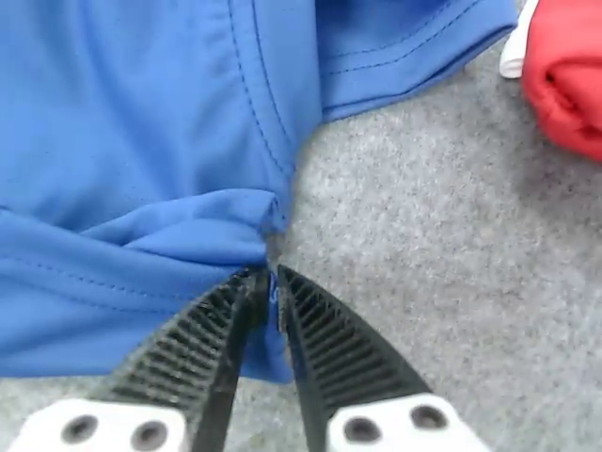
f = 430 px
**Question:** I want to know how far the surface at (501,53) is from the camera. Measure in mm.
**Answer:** 151 mm

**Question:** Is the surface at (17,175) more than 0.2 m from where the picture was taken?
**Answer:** no

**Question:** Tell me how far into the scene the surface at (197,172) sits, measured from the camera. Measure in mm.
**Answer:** 121 mm

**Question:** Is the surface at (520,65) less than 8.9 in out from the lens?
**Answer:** yes

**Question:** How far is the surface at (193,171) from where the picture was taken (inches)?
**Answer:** 4.8 in

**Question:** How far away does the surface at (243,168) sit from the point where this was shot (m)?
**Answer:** 0.124 m

